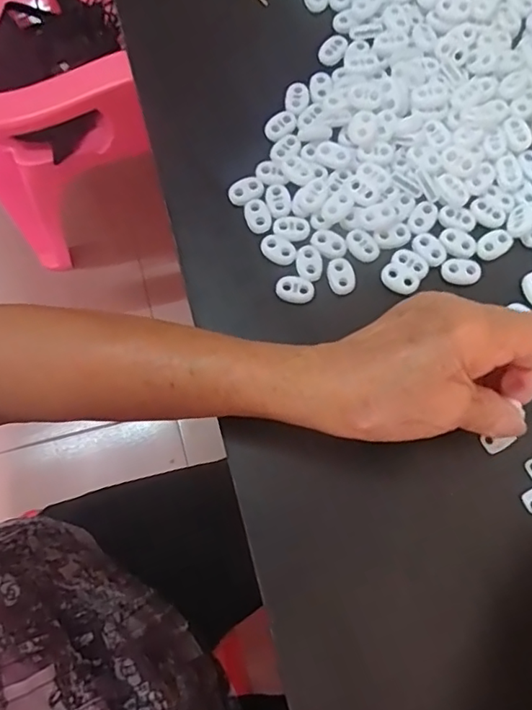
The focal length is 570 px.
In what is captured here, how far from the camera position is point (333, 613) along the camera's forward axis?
0.32 metres

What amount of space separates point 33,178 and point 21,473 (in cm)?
57.3

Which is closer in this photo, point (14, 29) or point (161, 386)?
point (161, 386)

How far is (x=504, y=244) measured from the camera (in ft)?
1.16

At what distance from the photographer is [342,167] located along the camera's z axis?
0.36 m

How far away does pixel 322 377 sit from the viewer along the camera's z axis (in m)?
0.27

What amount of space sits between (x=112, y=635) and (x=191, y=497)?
0.24 metres

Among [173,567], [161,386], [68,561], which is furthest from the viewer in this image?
[173,567]

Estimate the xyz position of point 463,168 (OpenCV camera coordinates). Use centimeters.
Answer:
(11.8, -11.2, 35.5)

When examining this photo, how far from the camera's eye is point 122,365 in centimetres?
28.6

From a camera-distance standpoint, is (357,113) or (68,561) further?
(68,561)

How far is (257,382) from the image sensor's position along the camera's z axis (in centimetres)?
26.8

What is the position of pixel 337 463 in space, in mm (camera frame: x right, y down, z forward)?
(40, 62, 322)

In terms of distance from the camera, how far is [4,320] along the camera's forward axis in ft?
0.98

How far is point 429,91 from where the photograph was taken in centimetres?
36.9

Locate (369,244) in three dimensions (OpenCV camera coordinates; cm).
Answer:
(6.2, -6.7, 35.3)

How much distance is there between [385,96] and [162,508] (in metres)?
0.41

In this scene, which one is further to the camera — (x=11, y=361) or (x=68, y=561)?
(x=68, y=561)

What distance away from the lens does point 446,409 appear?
26.0 cm

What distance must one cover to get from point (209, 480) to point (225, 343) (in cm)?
32.5

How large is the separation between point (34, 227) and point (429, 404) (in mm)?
1068

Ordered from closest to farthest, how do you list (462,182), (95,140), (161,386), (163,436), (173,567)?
1. (161,386)
2. (462,182)
3. (173,567)
4. (95,140)
5. (163,436)

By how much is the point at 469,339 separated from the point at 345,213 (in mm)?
135
